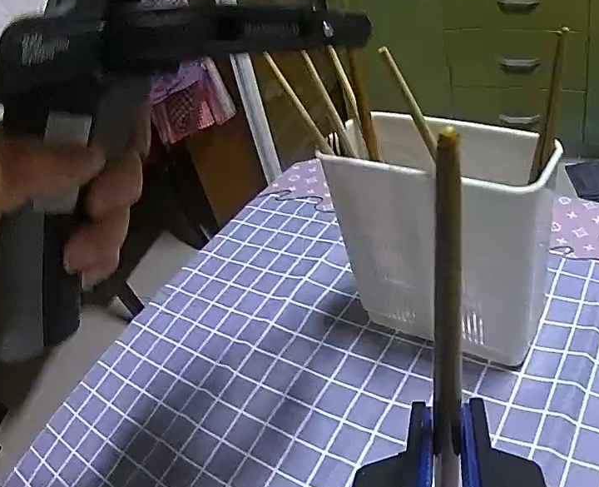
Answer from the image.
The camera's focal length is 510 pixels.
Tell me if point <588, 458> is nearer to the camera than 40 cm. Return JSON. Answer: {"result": true}
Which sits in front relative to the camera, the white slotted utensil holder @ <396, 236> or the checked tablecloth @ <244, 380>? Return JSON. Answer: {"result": "white slotted utensil holder"}
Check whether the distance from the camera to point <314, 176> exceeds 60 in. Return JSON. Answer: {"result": false}
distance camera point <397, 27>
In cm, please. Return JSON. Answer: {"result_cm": 160.9}
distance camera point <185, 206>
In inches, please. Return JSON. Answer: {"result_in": 71.4}
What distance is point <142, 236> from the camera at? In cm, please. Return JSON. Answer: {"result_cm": 199.4}
